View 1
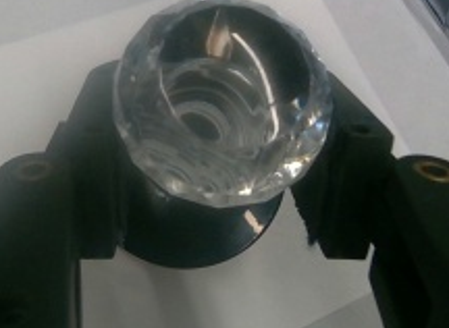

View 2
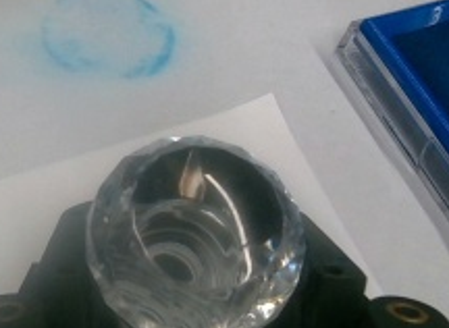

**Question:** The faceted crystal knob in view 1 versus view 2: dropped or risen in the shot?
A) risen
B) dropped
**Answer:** A) risen

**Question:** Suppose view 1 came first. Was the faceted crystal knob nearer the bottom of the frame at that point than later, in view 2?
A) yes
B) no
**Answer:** B) no

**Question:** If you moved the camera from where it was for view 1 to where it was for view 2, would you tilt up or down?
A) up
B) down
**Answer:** A) up

